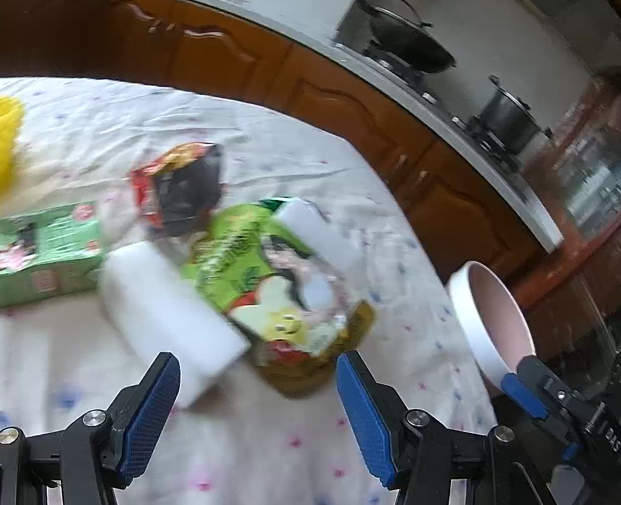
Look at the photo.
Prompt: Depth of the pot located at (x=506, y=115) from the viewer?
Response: About 83.1 centimeters from the camera.

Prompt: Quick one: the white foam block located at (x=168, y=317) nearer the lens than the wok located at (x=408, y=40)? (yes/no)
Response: yes

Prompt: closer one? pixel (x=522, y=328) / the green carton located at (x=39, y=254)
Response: The nearer one is the green carton located at (x=39, y=254).

